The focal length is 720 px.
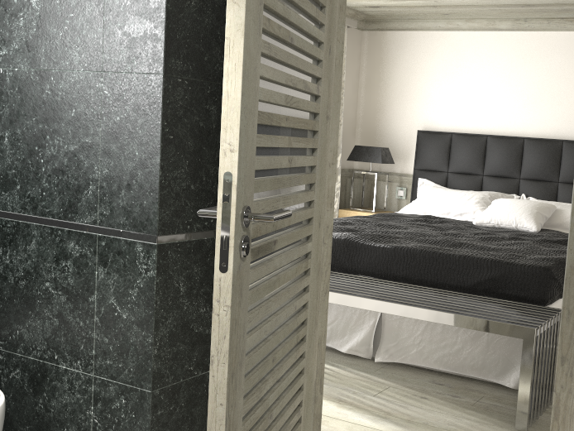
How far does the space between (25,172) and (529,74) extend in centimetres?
540

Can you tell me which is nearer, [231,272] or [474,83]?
[231,272]

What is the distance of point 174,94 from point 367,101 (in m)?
5.72

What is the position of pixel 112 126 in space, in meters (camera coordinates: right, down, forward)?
(-0.60, -0.31, 2.71)

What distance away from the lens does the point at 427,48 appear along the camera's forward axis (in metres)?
7.65

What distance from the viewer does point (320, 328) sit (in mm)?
3099

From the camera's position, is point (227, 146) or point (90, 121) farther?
point (90, 121)

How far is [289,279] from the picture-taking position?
2545 mm

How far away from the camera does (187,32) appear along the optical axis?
2.62 m

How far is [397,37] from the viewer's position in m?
7.85

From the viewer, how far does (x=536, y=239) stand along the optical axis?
5.38 metres

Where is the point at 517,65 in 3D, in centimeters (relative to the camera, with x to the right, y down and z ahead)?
(232, -153, 706)

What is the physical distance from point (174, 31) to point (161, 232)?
2.25 ft

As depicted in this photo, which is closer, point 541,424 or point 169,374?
point 169,374

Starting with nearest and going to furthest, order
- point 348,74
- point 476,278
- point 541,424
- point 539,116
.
point 541,424, point 476,278, point 539,116, point 348,74

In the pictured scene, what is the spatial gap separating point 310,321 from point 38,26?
1495 millimetres

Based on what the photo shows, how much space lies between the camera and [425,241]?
199 inches

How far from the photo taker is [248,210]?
2040 millimetres

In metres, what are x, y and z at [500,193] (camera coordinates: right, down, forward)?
(2.10, -0.22, 6.93)

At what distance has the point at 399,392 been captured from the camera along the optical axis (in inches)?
166

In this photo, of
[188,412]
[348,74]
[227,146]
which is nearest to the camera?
[227,146]

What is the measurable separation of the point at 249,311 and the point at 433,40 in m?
6.04

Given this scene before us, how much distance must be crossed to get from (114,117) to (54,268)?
64 cm
